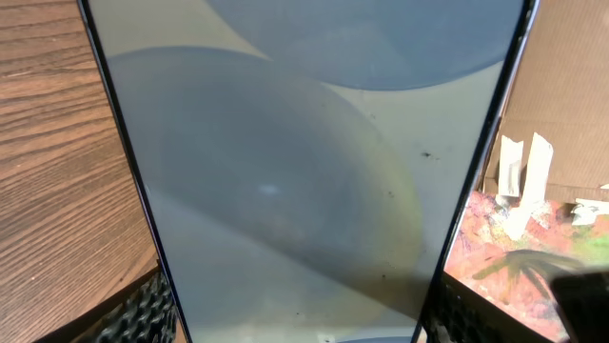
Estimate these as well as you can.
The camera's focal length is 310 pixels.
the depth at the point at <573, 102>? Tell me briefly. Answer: Close to 28.3 inches.
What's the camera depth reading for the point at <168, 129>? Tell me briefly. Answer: Roughly 2.4 inches.
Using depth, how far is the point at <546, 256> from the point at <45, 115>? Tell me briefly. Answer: 47.0 inches or so.
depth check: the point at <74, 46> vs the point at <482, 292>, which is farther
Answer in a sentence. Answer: I think the point at <482, 292>.
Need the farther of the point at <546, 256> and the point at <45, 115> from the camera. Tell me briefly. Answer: Farther: the point at <546, 256>
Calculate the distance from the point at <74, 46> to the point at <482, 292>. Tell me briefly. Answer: Estimated: 49.6 inches.
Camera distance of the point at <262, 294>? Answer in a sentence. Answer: The depth is 3.2 inches.
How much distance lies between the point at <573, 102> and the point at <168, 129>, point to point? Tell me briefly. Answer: About 37.1 inches apart.
